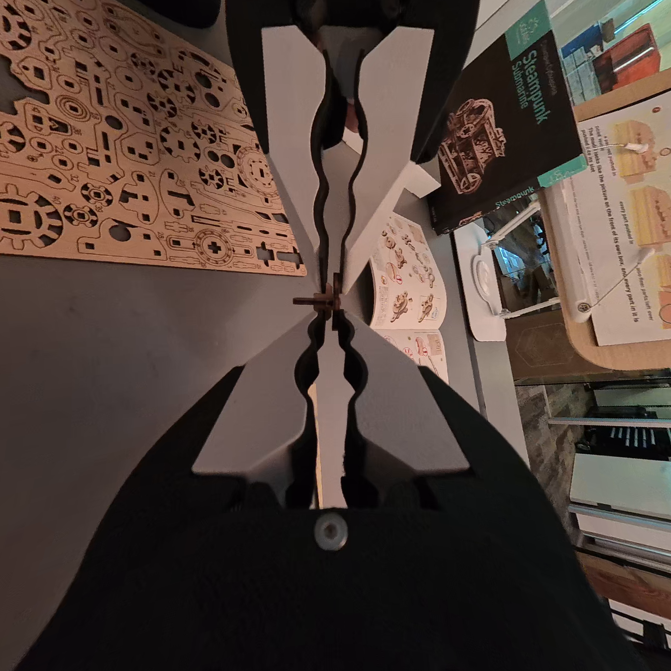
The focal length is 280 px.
Point column 25, row 296 to the plywood parts sheet seen at column 109, row 163, how far?
=> Approximately 8.3 cm.
As seen in the photo, which lies farther from the camera: point column 378, row 101 or the plywood parts sheet seen at column 109, row 163?
=> That's the plywood parts sheet seen at column 109, row 163.
Point column 560, row 103 is how far from point column 449, row 330?
=> roughly 27.1 cm
Could you figure out which of point column 606, row 89 and point column 143, row 118 is farther away?
=> My answer is point column 606, row 89.
How much distance lies between point column 378, row 101 and point column 606, row 89, point to point?
=> Around 423.7 cm, point to point.
Seen from the camera, which is farther off, point column 595, row 548 or point column 449, row 330?
=> Point column 595, row 548 is deeper.
If I'm looking through this camera, how far away is point column 25, row 296?
=> I'd say 12.5 cm.
